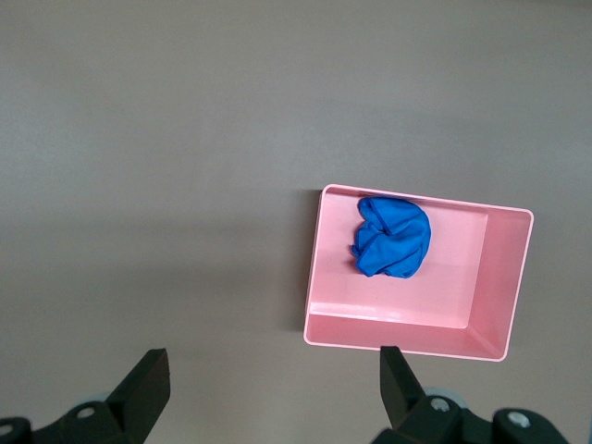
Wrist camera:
distance camera to the surface at (197, 308) (cm): 62.7
the surface at (228, 357) range from camera (cm): 64.2
the surface at (197, 308)–the surface at (228, 357) distance (cm): 10.6
the surface at (54, 325) z-depth (cm): 61.8
the surface at (456, 189) range from camera (cm): 62.3
depth of the surface at (328, 84) (cm): 58.9
Distance (the surface at (328, 84), the surface at (456, 189)) (cm): 28.4
